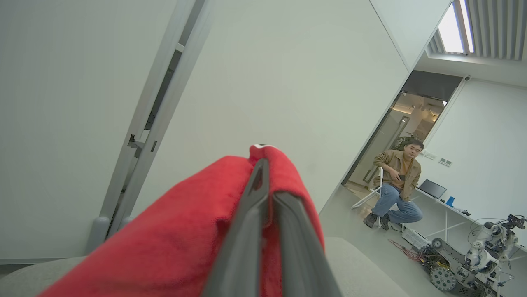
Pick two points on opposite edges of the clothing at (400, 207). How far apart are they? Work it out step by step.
Real size: about 56.0 cm
Opposite edges: (379, 197), (421, 218)
Size in pixels = sqrt((421 - 379)^2 + (218 - 197)^2) = 47 px
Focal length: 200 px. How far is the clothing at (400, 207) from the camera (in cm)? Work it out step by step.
Depth = focal length * real size / size in pixels = 200 * 56.0 / 47 = 238.3 cm
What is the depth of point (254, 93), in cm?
63.2
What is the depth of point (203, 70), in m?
0.53
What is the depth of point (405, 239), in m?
2.69
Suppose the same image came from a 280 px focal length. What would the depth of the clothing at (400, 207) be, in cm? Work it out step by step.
Depth = focal length * real size / size in pixels = 280 * 56.0 / 47 = 333.6 cm
